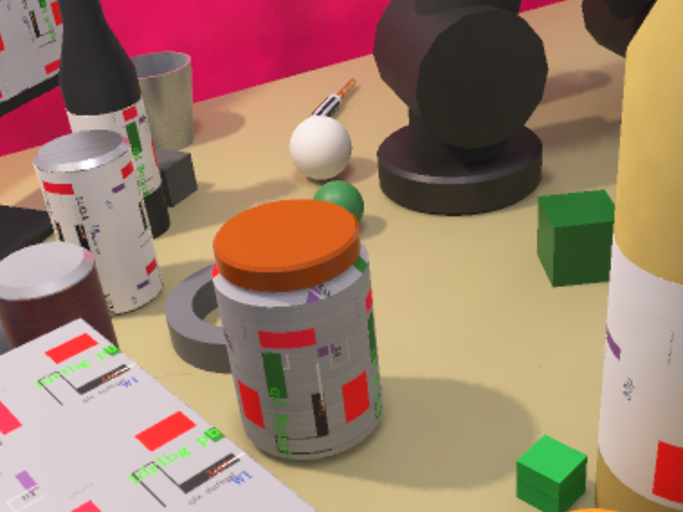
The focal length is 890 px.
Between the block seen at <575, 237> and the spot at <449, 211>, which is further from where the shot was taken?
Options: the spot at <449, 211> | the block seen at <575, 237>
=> the spot at <449, 211>
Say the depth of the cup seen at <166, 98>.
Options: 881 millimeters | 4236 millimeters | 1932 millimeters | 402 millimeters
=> 881 millimeters
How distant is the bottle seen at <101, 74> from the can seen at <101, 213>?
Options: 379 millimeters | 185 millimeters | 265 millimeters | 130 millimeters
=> 130 millimeters
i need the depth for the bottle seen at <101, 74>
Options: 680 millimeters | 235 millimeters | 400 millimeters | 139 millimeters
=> 680 millimeters
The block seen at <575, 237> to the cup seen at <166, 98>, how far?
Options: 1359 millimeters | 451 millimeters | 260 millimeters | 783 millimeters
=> 451 millimeters
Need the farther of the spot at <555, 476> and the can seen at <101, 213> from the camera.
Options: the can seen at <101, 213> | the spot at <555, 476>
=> the can seen at <101, 213>
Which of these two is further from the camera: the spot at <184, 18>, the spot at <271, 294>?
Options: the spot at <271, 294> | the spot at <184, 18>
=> the spot at <184, 18>
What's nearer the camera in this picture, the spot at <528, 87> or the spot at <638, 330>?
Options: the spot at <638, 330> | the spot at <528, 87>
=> the spot at <638, 330>
